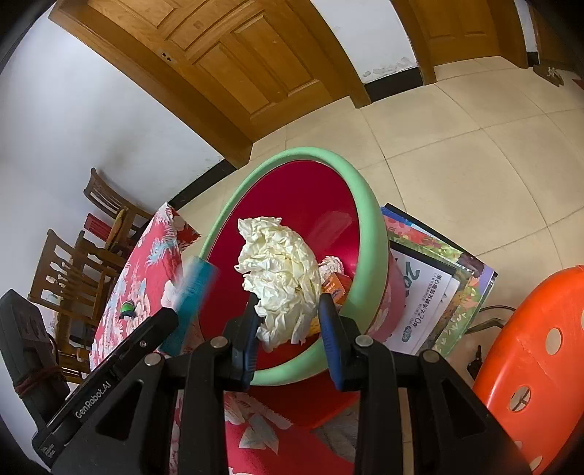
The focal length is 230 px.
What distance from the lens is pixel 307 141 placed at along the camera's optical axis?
1.174 metres

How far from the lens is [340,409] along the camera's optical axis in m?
0.197

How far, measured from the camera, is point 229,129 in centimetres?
134.2

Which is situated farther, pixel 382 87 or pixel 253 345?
pixel 382 87

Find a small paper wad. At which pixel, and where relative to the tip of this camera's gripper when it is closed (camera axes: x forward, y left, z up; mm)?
(330, 264), offset (272, -72, -3)

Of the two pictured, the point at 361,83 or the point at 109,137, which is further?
the point at 109,137

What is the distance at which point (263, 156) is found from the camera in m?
1.364

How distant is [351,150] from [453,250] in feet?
2.551

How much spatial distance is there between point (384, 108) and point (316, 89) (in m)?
0.457

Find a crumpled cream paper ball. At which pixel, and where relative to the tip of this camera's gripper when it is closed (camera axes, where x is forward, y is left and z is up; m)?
[281,270], offset (-0.013, 0.005, 0.022)

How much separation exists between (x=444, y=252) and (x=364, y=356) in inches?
13.70

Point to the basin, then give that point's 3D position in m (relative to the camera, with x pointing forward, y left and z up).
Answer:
(368, 234), at (0.144, -0.053, 0.005)

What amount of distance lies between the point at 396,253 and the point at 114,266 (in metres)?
1.642

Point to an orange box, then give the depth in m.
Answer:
[333, 285], 0.355 m

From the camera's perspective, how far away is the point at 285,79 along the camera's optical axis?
1100 mm

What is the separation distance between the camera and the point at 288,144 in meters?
1.265

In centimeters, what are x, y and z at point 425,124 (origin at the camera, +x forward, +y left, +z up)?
(76.6, -60.8, 52.7)

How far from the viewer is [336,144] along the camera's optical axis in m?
1.028

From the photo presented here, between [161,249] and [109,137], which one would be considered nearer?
[161,249]

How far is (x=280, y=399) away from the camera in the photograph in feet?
0.632

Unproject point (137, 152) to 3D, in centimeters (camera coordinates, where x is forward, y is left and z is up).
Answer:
(126.5, 111.2, 65.5)

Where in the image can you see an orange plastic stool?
(529, 358)
